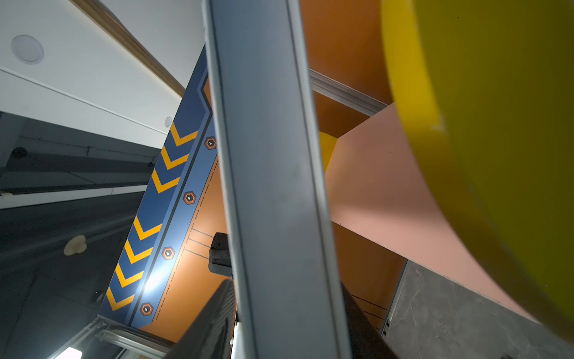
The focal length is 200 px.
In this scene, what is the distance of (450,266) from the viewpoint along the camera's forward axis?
0.458 feet

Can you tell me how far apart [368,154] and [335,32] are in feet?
1.16

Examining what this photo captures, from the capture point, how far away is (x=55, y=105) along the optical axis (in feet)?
4.30

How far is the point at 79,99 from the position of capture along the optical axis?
1446 mm

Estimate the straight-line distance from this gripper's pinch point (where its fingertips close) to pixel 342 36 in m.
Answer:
0.59

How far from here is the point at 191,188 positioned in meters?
0.71

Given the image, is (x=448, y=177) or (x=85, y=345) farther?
(x=85, y=345)

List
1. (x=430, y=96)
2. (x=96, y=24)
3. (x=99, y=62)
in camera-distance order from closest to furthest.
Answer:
(x=430, y=96), (x=96, y=24), (x=99, y=62)

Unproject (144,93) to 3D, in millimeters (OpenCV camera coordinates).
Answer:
(-1362, -759, 2027)

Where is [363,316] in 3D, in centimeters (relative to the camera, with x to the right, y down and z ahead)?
(2.9, 4.6, 7.0)

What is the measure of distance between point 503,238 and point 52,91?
78.20 inches

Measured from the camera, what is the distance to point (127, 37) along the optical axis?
1.59 metres

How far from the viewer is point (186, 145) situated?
2.339 feet

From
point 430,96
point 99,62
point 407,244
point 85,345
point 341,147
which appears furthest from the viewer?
point 99,62

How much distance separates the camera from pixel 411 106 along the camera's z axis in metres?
0.05

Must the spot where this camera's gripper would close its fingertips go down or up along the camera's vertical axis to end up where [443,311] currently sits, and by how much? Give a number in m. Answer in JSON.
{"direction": "down", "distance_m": 0.284}

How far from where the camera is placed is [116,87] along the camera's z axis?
1685 mm

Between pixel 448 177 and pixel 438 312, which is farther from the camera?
pixel 438 312

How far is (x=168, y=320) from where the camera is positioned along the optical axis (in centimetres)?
71.1

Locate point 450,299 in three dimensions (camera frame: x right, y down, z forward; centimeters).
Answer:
(43.9, 30.3, 51.8)

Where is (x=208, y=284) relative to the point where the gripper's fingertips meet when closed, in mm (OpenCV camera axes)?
(-256, 319, 625)

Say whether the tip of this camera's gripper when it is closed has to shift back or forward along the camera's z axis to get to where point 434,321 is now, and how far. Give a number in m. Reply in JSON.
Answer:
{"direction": "forward", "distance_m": 0.443}

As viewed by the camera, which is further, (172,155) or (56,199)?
(56,199)

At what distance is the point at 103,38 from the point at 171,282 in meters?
1.71

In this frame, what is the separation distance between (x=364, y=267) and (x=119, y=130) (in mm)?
2264

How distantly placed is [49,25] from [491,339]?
2.18m

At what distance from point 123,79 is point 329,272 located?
2.29 metres
